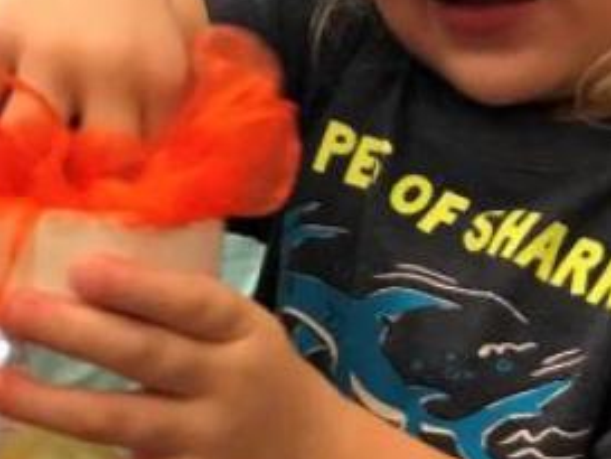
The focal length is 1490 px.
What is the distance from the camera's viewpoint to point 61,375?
305mm

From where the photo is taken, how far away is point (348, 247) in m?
0.55

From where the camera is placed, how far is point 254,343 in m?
0.30

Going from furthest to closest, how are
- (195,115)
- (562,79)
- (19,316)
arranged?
(562,79), (195,115), (19,316)

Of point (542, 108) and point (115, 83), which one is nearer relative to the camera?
point (115, 83)

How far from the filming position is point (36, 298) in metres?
0.28

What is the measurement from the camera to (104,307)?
0.92ft

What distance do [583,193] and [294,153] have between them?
0.64 ft

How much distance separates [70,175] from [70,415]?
49mm

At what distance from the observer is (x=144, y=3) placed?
0.37 meters

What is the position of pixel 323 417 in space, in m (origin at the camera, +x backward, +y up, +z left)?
(-0.33, -0.04, 0.00)

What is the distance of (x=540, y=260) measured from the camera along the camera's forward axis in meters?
0.51

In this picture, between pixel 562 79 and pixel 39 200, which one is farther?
pixel 562 79

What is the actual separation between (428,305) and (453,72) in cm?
8

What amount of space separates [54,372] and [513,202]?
0.85 feet

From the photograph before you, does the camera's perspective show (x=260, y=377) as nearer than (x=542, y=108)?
Yes

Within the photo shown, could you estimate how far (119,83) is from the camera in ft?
1.12

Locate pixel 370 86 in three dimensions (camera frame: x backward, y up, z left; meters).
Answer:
(-0.58, 0.06, -0.02)

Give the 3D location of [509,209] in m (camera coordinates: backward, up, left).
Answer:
(-0.53, 0.01, -0.07)

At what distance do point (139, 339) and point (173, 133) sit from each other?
2.5 inches

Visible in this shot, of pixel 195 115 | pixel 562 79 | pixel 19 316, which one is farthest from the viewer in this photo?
pixel 562 79

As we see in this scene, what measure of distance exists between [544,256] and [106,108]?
22cm

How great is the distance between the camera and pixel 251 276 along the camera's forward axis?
15.9 inches
